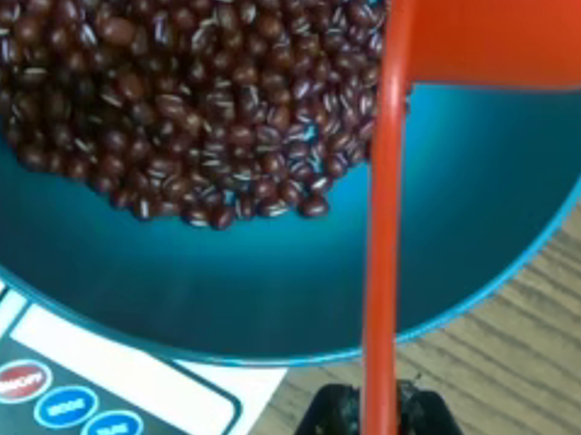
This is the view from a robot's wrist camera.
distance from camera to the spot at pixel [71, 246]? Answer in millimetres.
From the viewpoint of this photo, the spot at pixel [71, 246] is 174 millimetres away.
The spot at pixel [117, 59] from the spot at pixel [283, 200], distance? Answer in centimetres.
Measured in 3D, the distance from the spot at pixel [117, 59] to the spot at pixel [283, 200] is 5.7 centimetres.
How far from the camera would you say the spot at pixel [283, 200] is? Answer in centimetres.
The camera sees the spot at pixel [283, 200] at a depth of 21.9 centimetres.
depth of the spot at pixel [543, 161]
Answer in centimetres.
Relative to the camera, the spot at pixel [543, 161] sits at a depth of 18.7 centimetres.
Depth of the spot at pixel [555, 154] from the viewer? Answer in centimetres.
The spot at pixel [555, 154] has a depth from the camera of 18.5 centimetres.
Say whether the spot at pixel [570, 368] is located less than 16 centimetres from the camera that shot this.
nope
